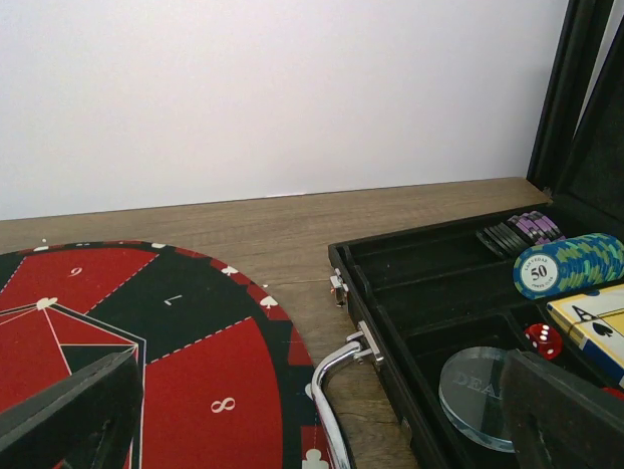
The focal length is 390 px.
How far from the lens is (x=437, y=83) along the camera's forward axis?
17.12 inches

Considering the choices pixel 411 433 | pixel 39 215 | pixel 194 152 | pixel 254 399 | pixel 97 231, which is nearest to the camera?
pixel 411 433

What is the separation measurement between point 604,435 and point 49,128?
53.5 centimetres

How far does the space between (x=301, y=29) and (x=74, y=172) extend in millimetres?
316

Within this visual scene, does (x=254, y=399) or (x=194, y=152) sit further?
(x=194, y=152)

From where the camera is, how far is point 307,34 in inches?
15.81

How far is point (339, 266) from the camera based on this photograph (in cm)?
28.8

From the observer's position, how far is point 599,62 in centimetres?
40.2

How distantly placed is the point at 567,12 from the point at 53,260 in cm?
57.4

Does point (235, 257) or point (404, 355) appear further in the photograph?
point (235, 257)

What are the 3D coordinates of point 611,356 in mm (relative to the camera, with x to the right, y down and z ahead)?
(163, 66, 211)

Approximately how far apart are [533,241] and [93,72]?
1.482 feet

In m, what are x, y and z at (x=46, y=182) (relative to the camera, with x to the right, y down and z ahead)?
(-0.326, -0.064, 0.478)

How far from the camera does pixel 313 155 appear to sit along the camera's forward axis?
476 mm

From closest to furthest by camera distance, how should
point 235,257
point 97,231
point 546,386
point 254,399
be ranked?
point 546,386, point 254,399, point 235,257, point 97,231

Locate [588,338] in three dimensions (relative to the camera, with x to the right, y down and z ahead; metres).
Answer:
(0.159, 0.060, 0.222)

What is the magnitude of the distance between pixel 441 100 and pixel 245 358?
1.169 ft

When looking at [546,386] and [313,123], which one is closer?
[546,386]

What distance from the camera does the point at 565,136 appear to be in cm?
44.6

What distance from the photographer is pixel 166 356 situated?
0.27 metres

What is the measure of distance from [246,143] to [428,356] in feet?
1.07

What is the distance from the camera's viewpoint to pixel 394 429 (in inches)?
8.35

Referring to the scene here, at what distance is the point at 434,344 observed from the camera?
24.1 centimetres
